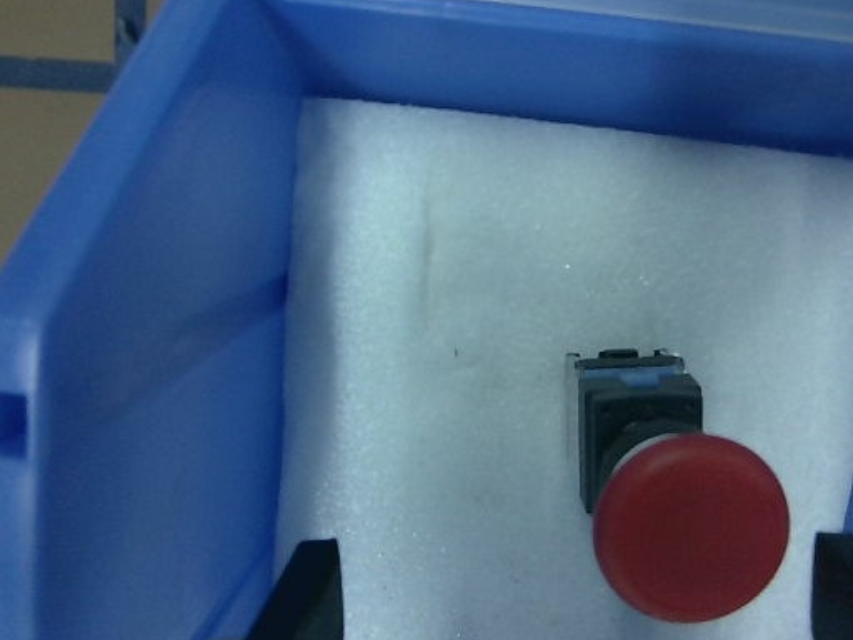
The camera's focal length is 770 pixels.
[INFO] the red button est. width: 0.037 m.
